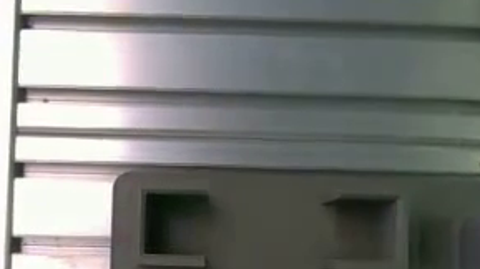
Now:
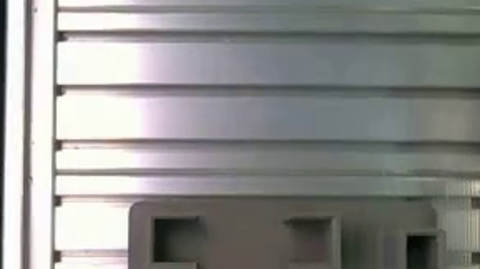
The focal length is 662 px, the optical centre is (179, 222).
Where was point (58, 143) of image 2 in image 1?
[21, 92]
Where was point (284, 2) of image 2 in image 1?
out of view
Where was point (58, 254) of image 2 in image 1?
[18, 242]
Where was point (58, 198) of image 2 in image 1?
[19, 166]
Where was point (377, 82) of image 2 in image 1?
[452, 19]
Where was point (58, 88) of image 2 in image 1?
[23, 19]
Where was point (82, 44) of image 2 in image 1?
out of view
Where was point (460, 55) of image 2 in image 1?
out of view
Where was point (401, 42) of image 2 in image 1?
out of view
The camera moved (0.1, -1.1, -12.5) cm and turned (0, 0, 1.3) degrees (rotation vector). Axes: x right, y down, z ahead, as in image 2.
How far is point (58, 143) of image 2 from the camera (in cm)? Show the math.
Same point in image 1: (21, 92)
Lens distortion: small
With the camera's turn undone = (21, 92) rotated by (0, 0, -1.3) degrees = (18, 96)
Disparity in y = 96 - 143 = -47 px
Pixels from centre = 96 - 222 = -126 px
Depth = (focal length * move down - pixels from centre * move ahead) / disparity = (662 * (-1.1) - (-126) * (-12.5)) / (-47) = (-728.2 - 1575) / (-47) = -2303.2 / (-47) = 49.0 cm
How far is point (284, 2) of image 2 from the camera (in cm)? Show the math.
Same point in image 1: out of view, so can't triangulate
Depth by eye ≈ 48.1 cm
